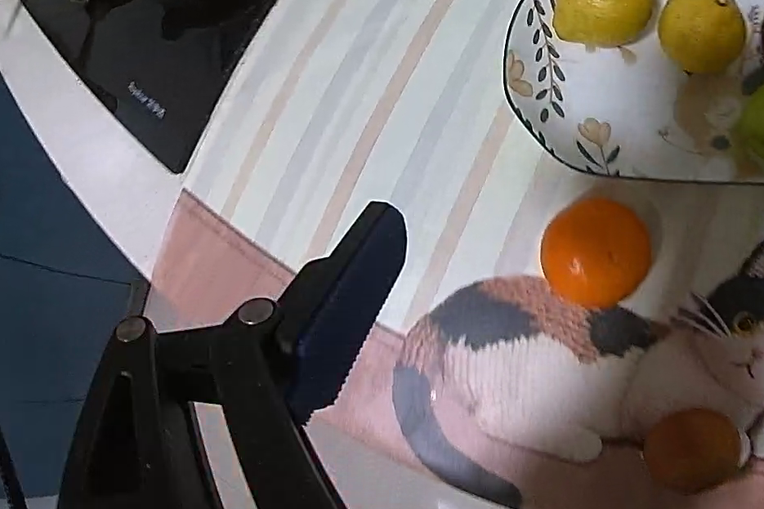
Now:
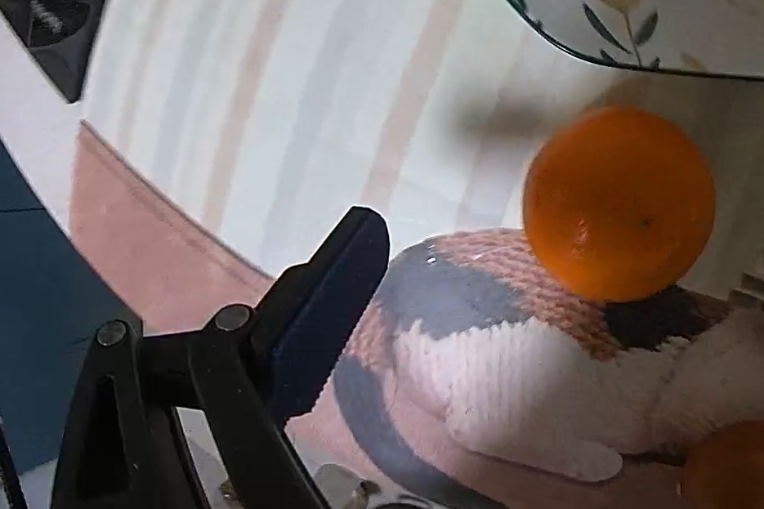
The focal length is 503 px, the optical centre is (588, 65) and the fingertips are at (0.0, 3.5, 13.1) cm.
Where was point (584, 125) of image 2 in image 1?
[575, 206]
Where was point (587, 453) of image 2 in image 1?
[577, 437]
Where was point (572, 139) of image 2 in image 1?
[568, 212]
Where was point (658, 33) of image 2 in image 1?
[619, 157]
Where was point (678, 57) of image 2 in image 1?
[631, 170]
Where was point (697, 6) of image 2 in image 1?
[644, 142]
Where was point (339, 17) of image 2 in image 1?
[420, 144]
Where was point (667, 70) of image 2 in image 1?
[625, 177]
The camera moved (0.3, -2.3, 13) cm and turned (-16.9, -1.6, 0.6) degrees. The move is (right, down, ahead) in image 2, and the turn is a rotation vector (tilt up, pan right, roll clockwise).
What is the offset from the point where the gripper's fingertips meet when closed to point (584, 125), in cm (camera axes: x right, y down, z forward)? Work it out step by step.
In image 1: (575, 206)
Lens distortion: too large to triangulate
Estimated depth: about 15.2 cm
Right of the camera = (x - centre x) * depth / focal length = (584 - 588) * 15.2 / 503 = -0.1 cm
Down from the camera = (y - centre y) * depth / focal length = (125 - 65) * 15.2 / 503 = 1.8 cm
Offset = (right, down, depth) - fingertips = (-0.1, 1.8, 15.2) - (0.0, 3.5, 13.1) = (-0.1, -1.7, 2.1) cm
Would the fingertips close on that exact spot? no
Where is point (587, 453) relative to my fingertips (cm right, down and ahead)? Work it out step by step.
In image 1: (577, 437)
Lens distortion: significant, but it mostly cancels in the depth
Without the rotation = (577, 437) rotated by (16.9, 1.6, -0.6) degrees = (594, 244)
Parallax in y = 244 - 453 = -209 px
Pixels from centre = 244 - 65 = 179 px
Depth = (focal length * move down - pixels from centre * move ahead) / parallax = (503 * (-2.3) - 179 * 13) / (-209) = (-1156.9 - 2327) / (-209) = -3483.9 / (-209) = 16.7 cm
Right of the camera: about 0.0 cm
Down from the camera: about 16.5 cm
Offset = (right, down, depth) - fingertips = (0.0, 16.5, 16.7) - (0.0, 3.5, 13.1) = (0.0, 13.0, 3.6) cm
Would the fingertips close on that exact spot? no
